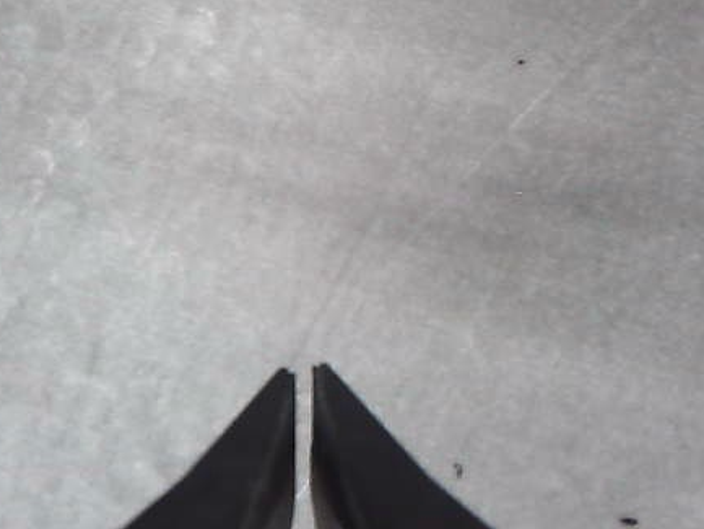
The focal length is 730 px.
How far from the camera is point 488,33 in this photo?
27.1cm

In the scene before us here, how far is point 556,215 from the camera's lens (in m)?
0.258

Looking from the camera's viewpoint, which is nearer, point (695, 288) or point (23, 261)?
point (695, 288)

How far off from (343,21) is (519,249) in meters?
0.110

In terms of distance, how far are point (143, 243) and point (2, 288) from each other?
0.062 meters

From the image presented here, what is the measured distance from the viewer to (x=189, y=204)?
0.281 meters

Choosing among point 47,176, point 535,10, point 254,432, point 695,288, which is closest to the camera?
point 254,432

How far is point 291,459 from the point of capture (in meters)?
0.103

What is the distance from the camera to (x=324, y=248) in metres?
0.270

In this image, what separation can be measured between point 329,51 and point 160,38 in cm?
7.2

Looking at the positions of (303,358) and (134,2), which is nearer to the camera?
(303,358)

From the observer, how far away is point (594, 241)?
0.255 metres

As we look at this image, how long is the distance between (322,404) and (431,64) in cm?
19.1

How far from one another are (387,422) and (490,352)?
42 mm

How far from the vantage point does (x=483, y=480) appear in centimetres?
25.1

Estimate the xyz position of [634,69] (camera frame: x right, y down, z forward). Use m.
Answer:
(0.098, -0.068, 0.260)

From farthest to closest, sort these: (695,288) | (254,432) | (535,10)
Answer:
(535,10) → (695,288) → (254,432)

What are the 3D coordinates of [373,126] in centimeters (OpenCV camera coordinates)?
(0.8, -5.2, 27.3)

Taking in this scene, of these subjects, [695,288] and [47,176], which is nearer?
[695,288]

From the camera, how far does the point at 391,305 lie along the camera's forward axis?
26.3 cm

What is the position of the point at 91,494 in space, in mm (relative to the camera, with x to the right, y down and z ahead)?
(-96, 84, 272)

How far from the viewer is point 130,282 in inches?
11.04

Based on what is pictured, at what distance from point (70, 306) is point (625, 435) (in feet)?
0.667
